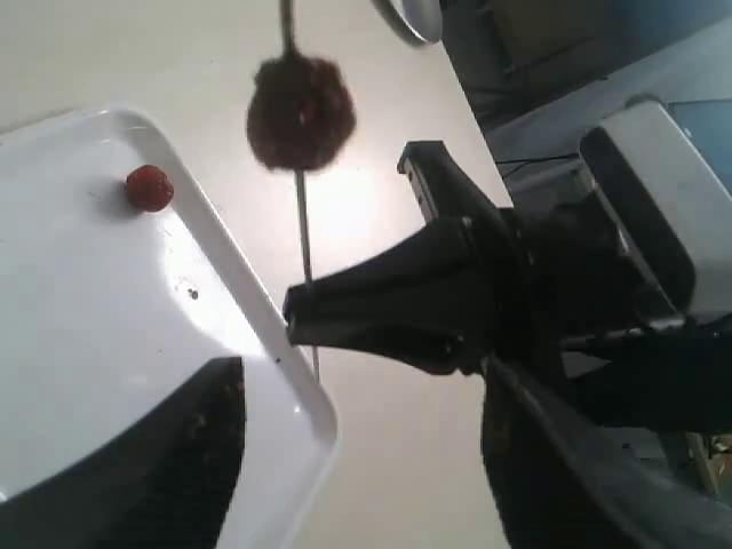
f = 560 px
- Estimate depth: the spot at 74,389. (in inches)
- Roughly 10.2in.
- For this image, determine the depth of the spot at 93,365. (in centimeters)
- Roughly 27.1cm.
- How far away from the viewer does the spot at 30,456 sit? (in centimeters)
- Roughly 23.7cm.
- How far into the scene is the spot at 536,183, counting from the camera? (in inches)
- Roughly 78.8in.
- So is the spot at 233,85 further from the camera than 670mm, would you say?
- No.
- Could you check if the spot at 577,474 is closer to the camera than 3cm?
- No.
